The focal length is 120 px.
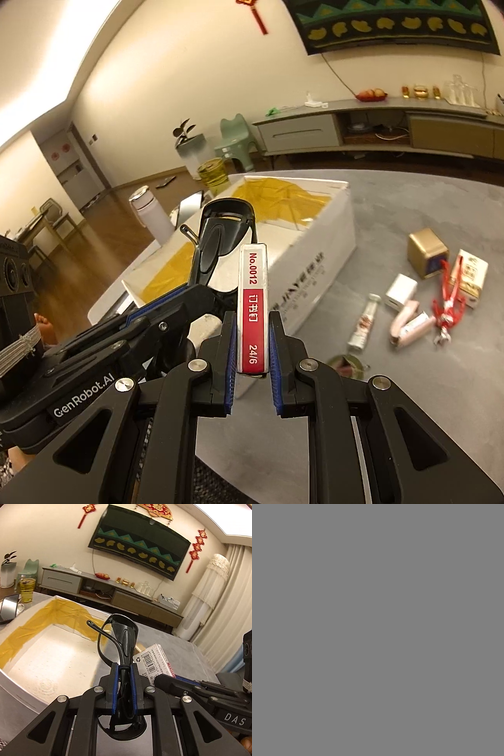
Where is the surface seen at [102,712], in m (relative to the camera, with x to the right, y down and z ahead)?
(-0.014, 0.051, 0.059)

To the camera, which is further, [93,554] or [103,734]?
[93,554]

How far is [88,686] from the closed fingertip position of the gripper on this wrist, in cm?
19.1

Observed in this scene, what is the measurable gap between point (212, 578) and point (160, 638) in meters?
1.638

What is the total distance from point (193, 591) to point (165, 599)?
0.534 metres

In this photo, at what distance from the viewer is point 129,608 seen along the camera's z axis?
5.419ft

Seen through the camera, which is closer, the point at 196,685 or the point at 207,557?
the point at 196,685

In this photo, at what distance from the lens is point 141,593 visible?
5.674ft

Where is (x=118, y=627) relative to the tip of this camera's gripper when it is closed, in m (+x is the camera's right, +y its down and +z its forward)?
(-0.006, -0.043, 0.007)

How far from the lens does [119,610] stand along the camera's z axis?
1.801 m

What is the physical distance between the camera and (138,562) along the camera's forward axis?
5.099 feet

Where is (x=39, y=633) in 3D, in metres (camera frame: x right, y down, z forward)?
(-0.275, 0.008, 0.305)

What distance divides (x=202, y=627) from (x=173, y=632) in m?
0.560

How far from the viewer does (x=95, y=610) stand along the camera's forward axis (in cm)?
35.4

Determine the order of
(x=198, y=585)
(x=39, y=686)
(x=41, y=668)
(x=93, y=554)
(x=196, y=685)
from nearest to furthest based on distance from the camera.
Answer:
1. (x=196, y=685)
2. (x=39, y=686)
3. (x=41, y=668)
4. (x=93, y=554)
5. (x=198, y=585)

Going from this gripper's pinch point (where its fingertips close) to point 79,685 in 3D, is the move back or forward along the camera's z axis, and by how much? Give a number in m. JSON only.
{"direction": "forward", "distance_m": 0.126}

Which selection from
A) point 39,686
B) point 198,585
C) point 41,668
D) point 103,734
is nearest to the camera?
point 103,734

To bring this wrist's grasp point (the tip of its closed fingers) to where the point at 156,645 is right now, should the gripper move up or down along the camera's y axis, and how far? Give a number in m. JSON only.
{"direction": "up", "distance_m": 0.024}

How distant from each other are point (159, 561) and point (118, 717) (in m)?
1.918

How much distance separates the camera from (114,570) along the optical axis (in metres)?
1.678

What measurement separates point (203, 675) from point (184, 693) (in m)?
0.608

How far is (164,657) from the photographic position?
12.0 centimetres

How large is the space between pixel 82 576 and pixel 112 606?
23.27 inches

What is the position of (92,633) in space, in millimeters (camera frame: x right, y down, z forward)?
(-112, 13, 391)

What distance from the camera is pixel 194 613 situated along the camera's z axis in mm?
1736

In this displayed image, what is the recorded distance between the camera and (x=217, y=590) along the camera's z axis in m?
1.430
